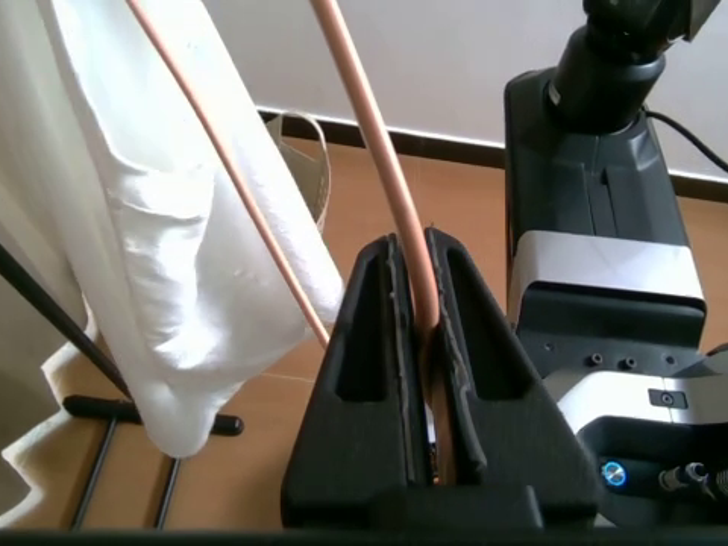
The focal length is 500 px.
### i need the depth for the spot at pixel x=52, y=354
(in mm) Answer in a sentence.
The range from the camera to the spot at pixel x=52, y=354 is 1170 millimetres.

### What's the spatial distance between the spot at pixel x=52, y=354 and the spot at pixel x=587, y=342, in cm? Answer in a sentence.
The direct distance between the spot at pixel x=52, y=354 and the spot at pixel x=587, y=342 works out to 120.1 centimetres.

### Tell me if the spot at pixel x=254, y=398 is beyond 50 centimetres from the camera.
yes

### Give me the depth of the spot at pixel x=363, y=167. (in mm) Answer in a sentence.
The spot at pixel x=363, y=167 has a depth from the camera of 1635 millimetres.

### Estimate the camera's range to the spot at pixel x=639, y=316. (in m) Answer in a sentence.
The spot at pixel x=639, y=316 is at a depth of 0.392 metres.

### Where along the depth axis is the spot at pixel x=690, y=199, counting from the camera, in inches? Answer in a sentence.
In this image, the depth of the spot at pixel x=690, y=199 is roughly 69.1 inches.

